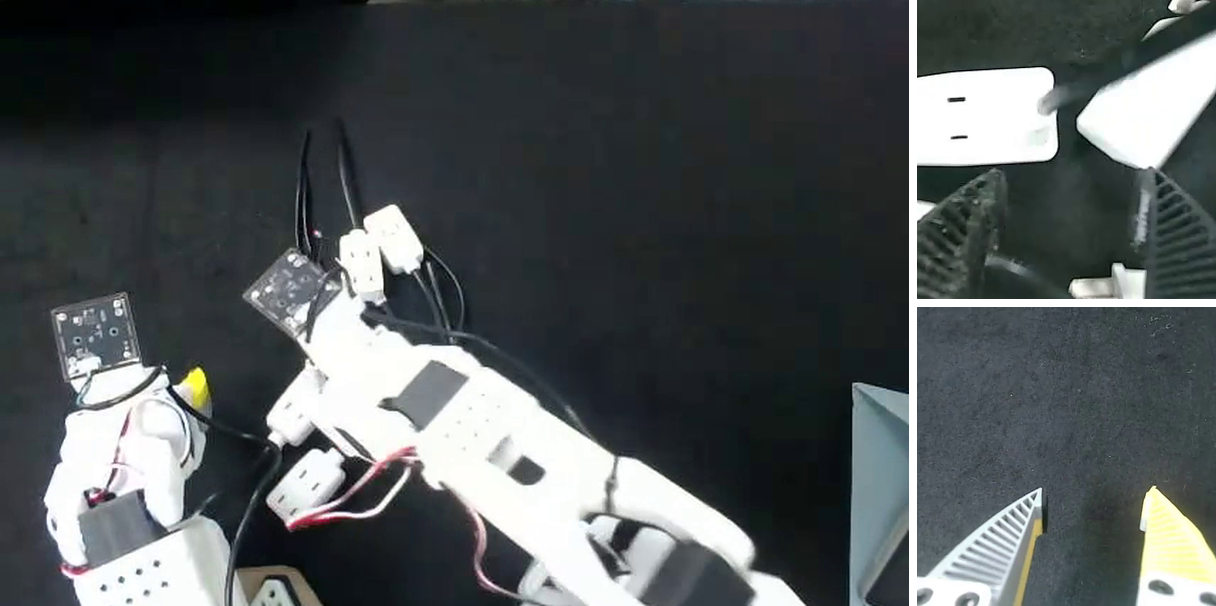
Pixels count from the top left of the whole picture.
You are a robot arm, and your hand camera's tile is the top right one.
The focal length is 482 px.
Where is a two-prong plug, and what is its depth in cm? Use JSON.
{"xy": [1109, 294], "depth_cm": 16.4}
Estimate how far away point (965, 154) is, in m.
0.155
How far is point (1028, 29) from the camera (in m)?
0.171
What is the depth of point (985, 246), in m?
0.112
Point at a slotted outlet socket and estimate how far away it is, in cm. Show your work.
Position in the image: (973, 132)
Edges: (966, 72), (971, 165)
Size in the image = √((971 − 966)² + (165 − 72)²) = 93 px
True size ≈ 3.0 cm
Distance from the camera = focal length × true size ÷ size in the image = 482 × 3.0 ÷ 93 = 15.5 cm
